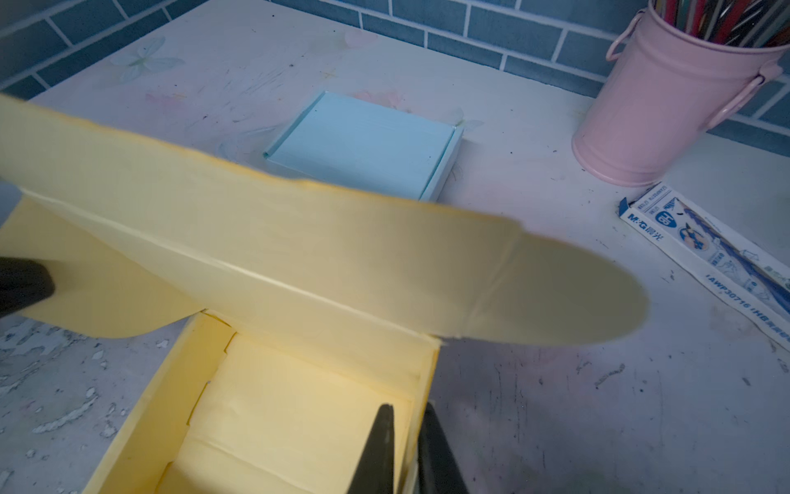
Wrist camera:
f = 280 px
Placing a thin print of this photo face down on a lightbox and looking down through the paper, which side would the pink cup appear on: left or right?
left
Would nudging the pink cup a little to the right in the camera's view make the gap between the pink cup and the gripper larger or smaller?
larger
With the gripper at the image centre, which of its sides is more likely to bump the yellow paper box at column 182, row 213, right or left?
left
